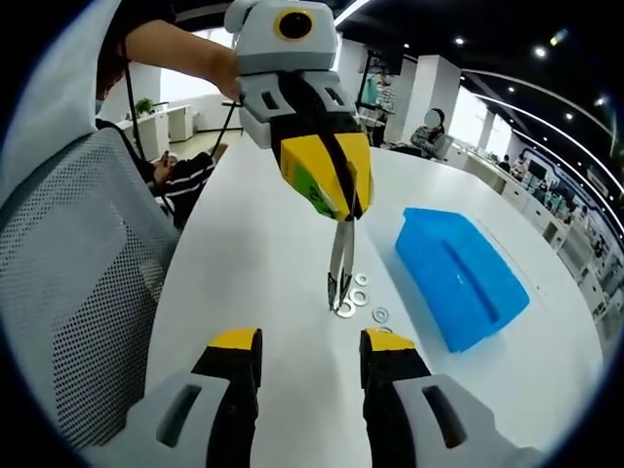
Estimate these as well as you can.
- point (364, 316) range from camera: 16.6 cm
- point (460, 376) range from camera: 11.6 cm
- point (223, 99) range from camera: 318.6 cm
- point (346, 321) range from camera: 16.0 cm
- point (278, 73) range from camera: 11.7 cm
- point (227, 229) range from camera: 22.8 cm
